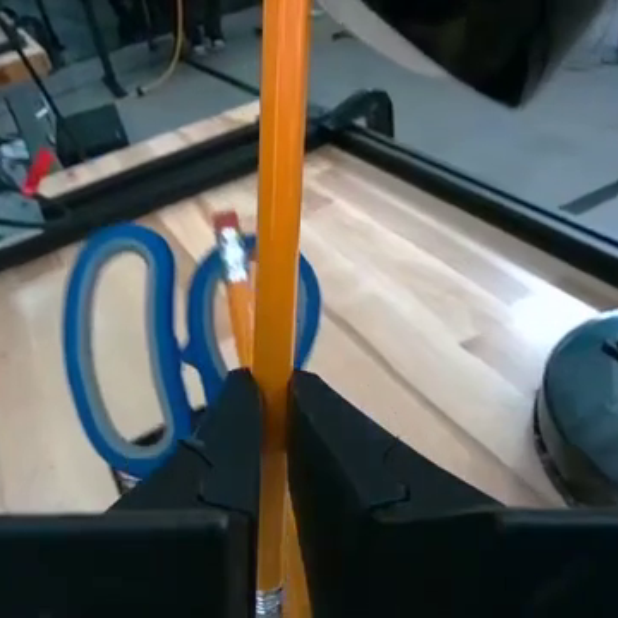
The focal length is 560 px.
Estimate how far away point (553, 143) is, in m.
2.161
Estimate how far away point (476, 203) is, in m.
0.393
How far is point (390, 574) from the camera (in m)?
0.057
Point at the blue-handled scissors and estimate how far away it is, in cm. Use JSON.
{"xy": [131, 457], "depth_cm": 15.3}
